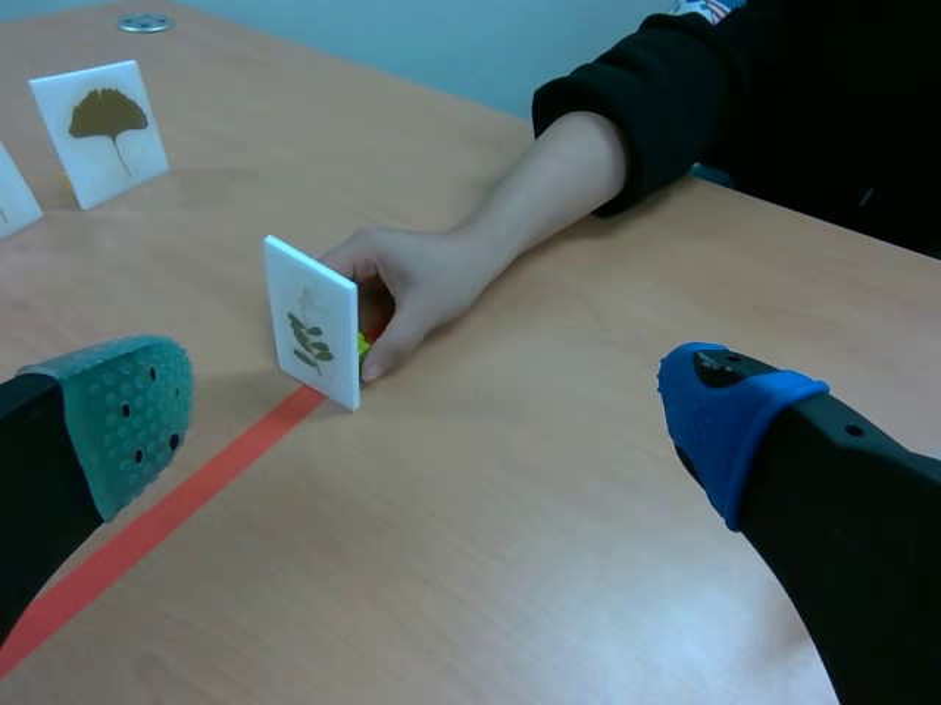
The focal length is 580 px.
estimated width of the white card at column 96, row 110 (centimetres) = 8.4
the white card at column 96, row 110 depth (centimetres) = 45.5
